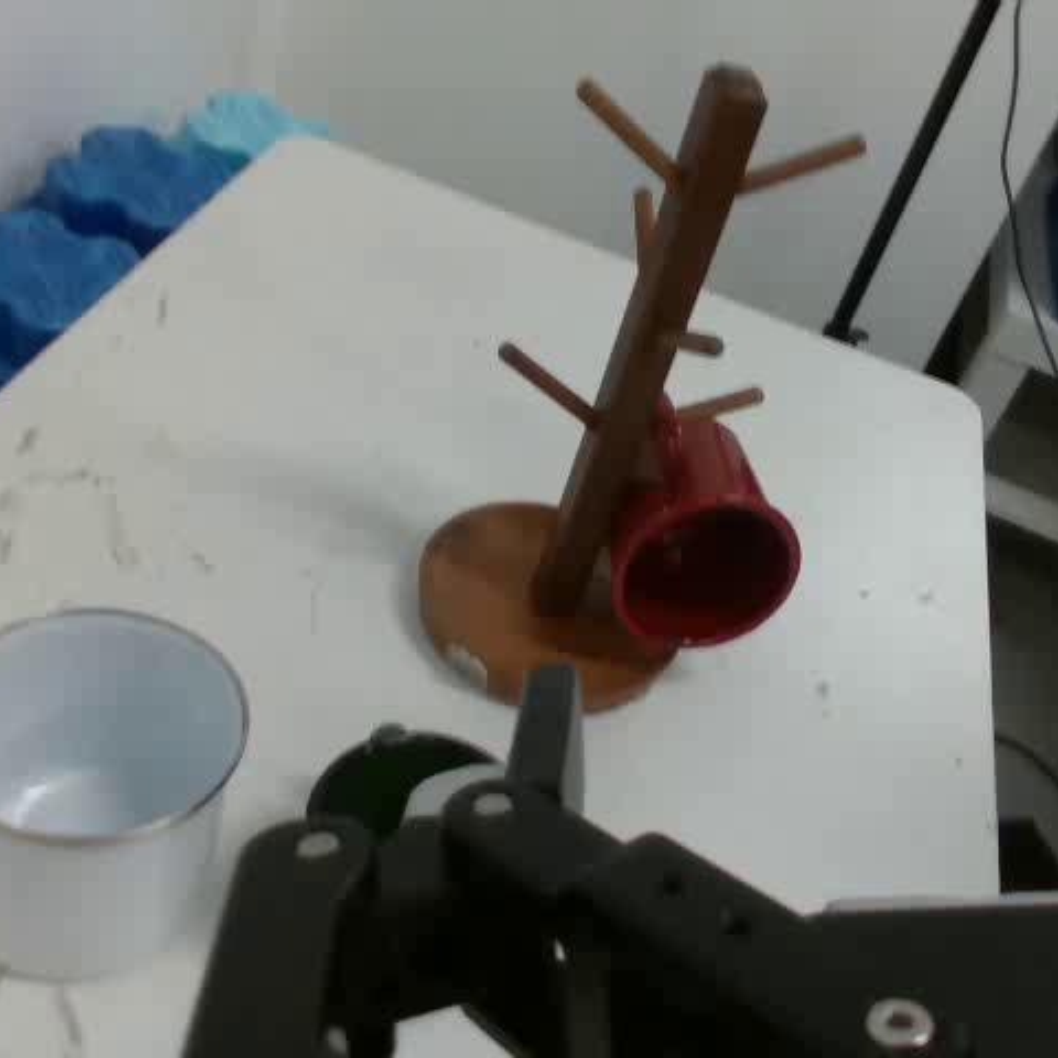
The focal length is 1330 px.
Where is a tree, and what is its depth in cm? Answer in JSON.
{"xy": [655, 353], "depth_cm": 59.6}
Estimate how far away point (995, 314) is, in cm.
159.4
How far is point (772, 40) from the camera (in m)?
1.293
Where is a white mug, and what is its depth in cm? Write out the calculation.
Pixel: (80, 781)
Edge pixels: (94, 609), (94, 977)
Size in the image = 977 - 609 = 368 px
True size: about 13.7 cm
Distance = focal length * true size / size in the image = 1330 * 13.7 / 368 = 49.5 cm
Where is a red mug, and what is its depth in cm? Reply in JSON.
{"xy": [702, 554], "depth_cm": 70.7}
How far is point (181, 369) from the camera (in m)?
0.800
